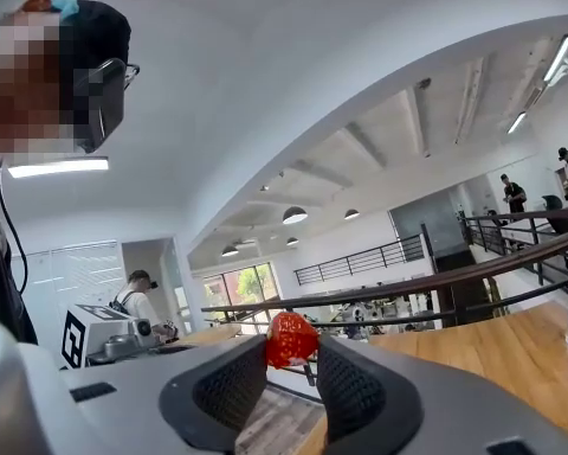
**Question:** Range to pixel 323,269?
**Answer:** Looks like 691.1 cm.

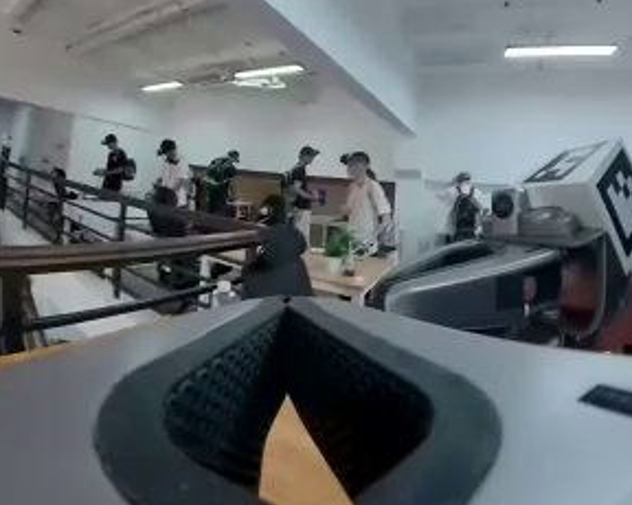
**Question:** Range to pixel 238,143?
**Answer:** Looks like 530.9 cm.

